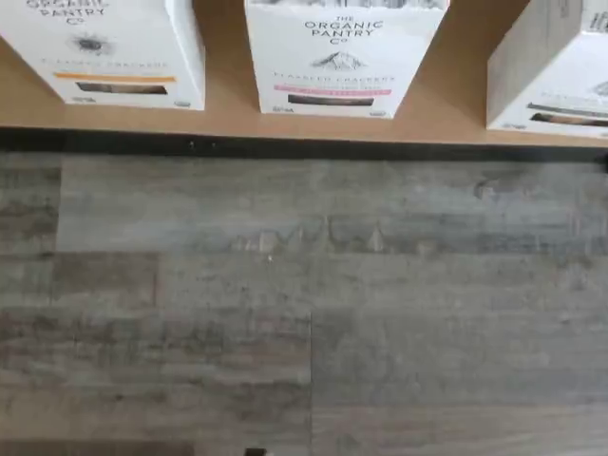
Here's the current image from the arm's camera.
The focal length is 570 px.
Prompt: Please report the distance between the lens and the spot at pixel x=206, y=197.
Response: 0.569 metres

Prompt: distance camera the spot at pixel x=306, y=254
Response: 0.563 metres

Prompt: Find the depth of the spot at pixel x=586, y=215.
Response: 0.581 metres

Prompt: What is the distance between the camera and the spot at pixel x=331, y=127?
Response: 0.513 metres

